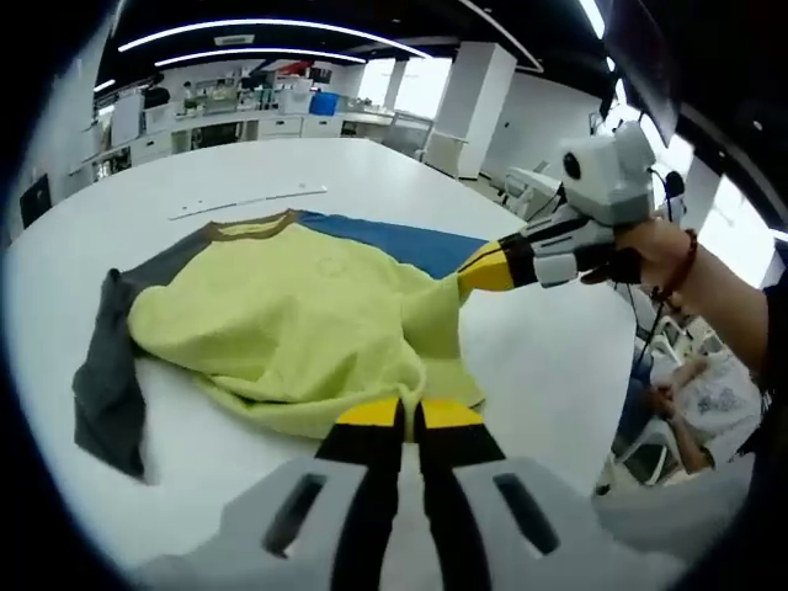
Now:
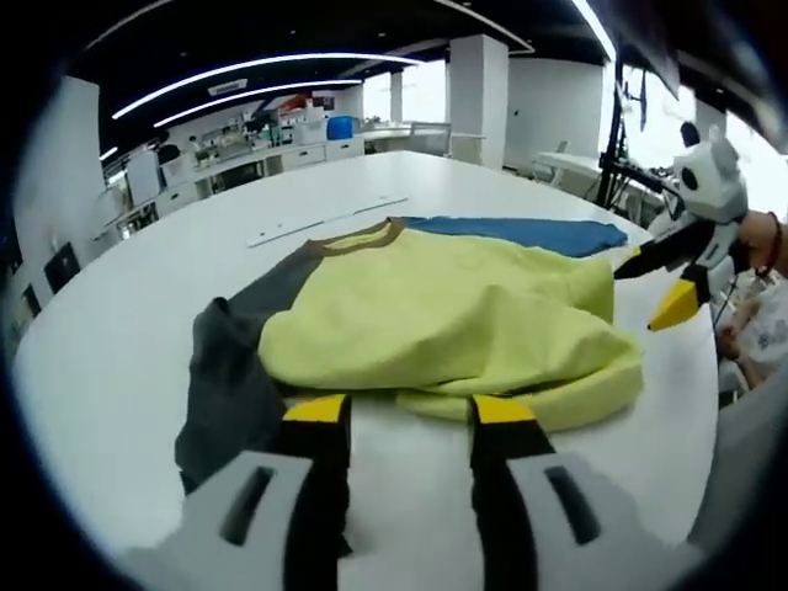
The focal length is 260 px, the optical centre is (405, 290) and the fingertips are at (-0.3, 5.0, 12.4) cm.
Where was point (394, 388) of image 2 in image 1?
[189, 369]
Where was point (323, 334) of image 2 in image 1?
[163, 309]
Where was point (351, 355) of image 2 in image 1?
[170, 332]
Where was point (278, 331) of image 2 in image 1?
[144, 301]
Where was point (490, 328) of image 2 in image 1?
[273, 336]
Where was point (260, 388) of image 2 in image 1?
[120, 345]
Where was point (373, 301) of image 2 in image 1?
[217, 289]
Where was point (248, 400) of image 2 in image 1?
[112, 354]
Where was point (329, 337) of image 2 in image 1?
[164, 316]
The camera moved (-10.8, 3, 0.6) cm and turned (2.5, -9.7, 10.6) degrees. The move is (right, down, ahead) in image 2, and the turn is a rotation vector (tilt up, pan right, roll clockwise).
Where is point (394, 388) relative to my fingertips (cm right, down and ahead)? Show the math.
Match in image 1: (189, 369)
Lens distortion: too large to triangulate
Estimated depth ≈ 16.0 cm
Right of the camera ≈ -0.8 cm
Down from the camera ≈ 6.3 cm
From the fingertips = (right, down, depth) − fingertips = (-0.8, 6.3, 16.0) − (-0.3, 5.0, 12.4) = (-0.5, 1.3, 3.6) cm
Is that point where the fingertips would close? no
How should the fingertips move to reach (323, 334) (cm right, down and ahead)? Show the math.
Match in image 1: (163, 309)
Lens distortion: too large to triangulate
Estimated depth ≈ 16.2 cm
Right of the camera ≈ -5.4 cm
Down from the camera ≈ 2.9 cm
From the fingertips = (right, down, depth) − fingertips = (-5.4, 2.9, 16.2) − (-0.3, 5.0, 12.4) = (-5.1, -2.1, 3.8) cm
Is that point where the fingertips would close? no
